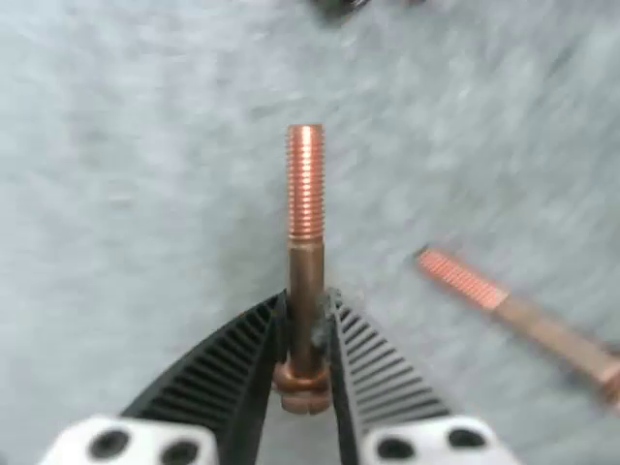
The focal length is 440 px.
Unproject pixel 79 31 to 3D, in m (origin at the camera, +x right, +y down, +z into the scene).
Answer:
(-0.113, -0.099, 0.216)

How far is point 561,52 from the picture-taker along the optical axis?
119mm

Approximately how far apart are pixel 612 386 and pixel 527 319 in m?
0.03

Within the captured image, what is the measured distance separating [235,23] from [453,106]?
3.56 inches

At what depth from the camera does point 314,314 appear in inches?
4.74

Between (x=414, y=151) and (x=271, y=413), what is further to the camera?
(x=271, y=413)

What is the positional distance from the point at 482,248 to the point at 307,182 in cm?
6.6

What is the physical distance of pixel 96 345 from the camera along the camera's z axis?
0.955 ft

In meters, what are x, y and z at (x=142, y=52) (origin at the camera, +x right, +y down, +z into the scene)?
(-0.075, -0.081, 0.199)

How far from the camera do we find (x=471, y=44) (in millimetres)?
130

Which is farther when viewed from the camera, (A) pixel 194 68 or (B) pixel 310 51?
(A) pixel 194 68

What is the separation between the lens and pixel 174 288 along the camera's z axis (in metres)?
0.23

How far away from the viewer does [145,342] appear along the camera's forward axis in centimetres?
26.0

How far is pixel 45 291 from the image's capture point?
1.006 feet

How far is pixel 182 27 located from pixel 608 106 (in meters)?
0.16

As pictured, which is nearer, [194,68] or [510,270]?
[510,270]

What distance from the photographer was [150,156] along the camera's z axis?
21.4cm

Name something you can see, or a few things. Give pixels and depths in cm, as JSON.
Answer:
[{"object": "copper bolt", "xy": [305, 207], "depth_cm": 11.8}]
